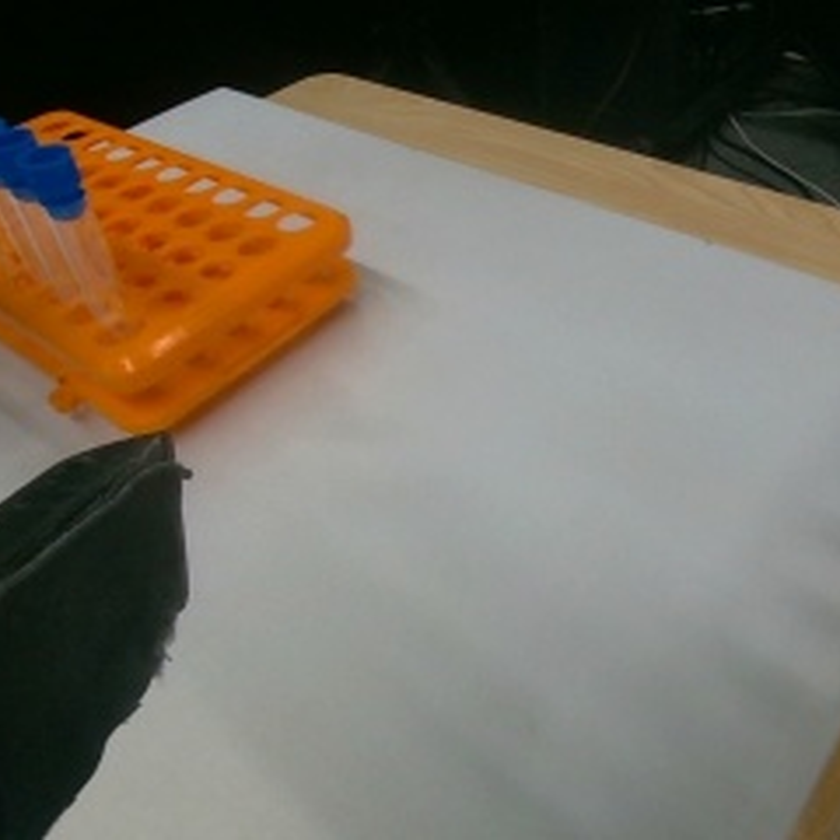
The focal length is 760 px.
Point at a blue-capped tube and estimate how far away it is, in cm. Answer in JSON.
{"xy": [50, 169], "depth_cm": 22.9}
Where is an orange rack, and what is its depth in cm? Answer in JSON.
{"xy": [236, 274], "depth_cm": 30.1}
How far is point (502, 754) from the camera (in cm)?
20.9
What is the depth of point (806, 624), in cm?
22.8
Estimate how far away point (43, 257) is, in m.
0.267
